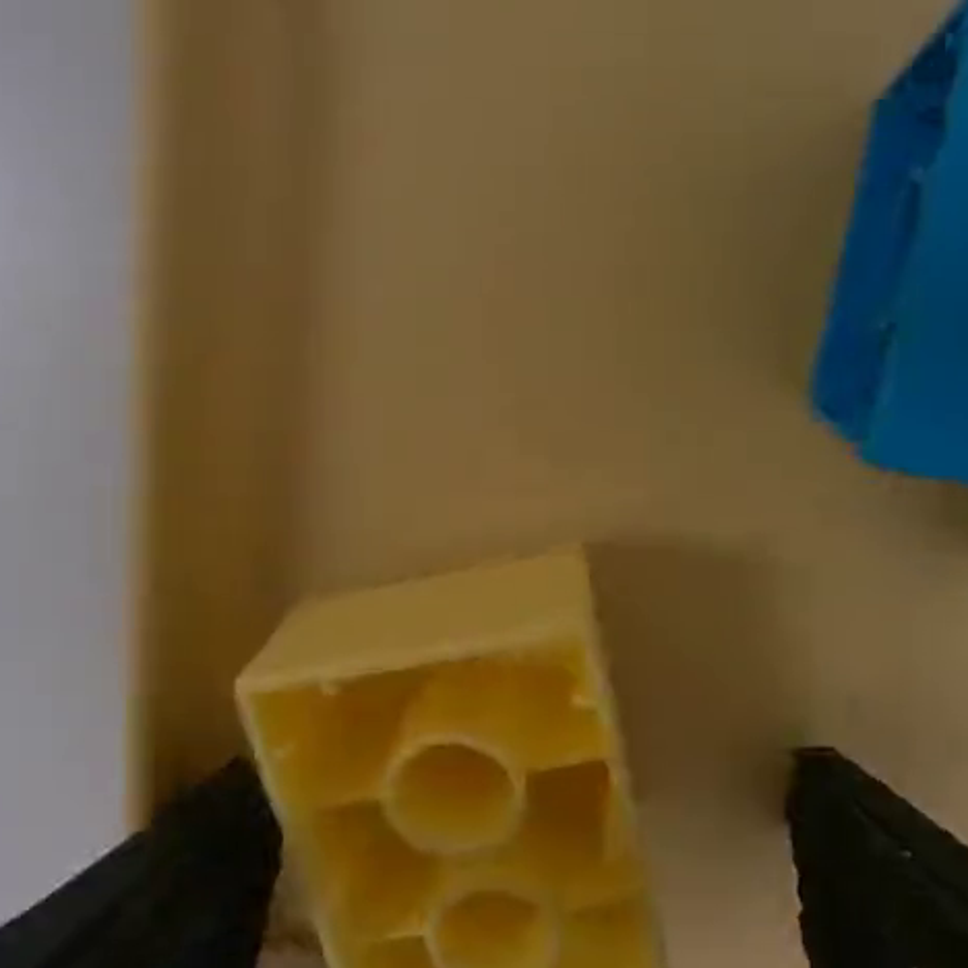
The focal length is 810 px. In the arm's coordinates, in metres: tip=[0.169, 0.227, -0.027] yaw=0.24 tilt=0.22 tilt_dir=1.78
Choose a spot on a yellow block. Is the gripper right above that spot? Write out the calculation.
Yellow block: pixel (456, 795)
Spot straight below the gripper: (536, 797)
Offset right in the picture ≈ -0.008 m
Offset up in the picture ≈ 0.010 m
Picture right, in the arm's axes = (cos(yaw), sin(yaw)) = (cos(0.24), sin(0.24)) = (0.971, 0.238)
Picture up, in the arm's axes = (-sin(yaw), cos(yaw)) = (-0.238, 0.971)
Move = offset right * picture right + offset up * picture up = -0.008 * (0.971, 0.238) + 0.010 * (-0.238, 0.971) = (-0.010, 0.008) m
New position = tip + move = (0.169, 0.227) + (-0.010, 0.008) = (0.159, 0.235) m
Distance to move = sqrt((-0.010)^2 + 0.008^2) = 0.013 m
Lined up (within 0.02 m)? 0.013 < 0.02, so yes
